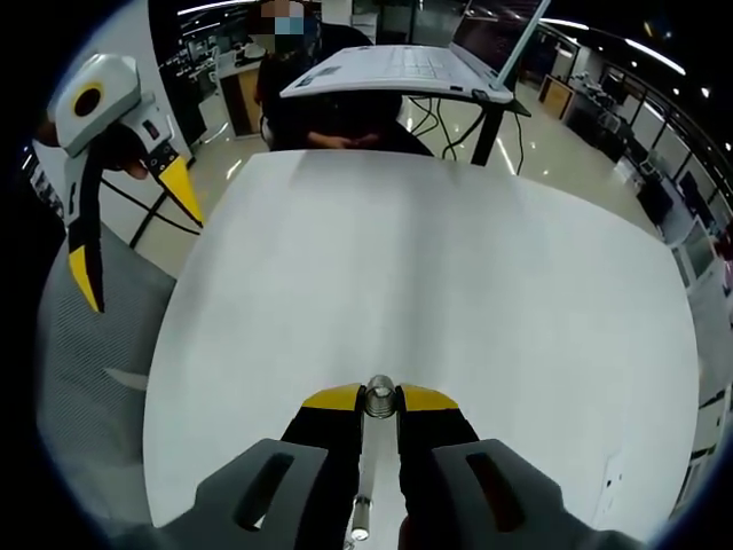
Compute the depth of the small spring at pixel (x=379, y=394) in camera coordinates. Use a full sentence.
The distance from the camera to the small spring at pixel (x=379, y=394) comes out to 11.1 centimetres.
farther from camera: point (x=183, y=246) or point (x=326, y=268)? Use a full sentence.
Checking point (x=183, y=246) against point (x=326, y=268), the farther from the camera turns out to be point (x=183, y=246).
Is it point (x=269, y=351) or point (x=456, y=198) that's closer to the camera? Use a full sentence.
Of the two, point (x=269, y=351) and point (x=456, y=198), the one nearest the camera is point (x=269, y=351).
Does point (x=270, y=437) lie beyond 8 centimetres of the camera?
yes
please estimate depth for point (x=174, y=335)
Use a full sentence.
Relative to the camera, point (x=174, y=335) sits at a depth of 19.9 centimetres.
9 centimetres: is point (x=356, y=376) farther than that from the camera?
yes
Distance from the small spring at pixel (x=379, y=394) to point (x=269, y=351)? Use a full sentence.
As the crow flies, point (x=269, y=351) to the small spring at pixel (x=379, y=394) is 13.4 centimetres.
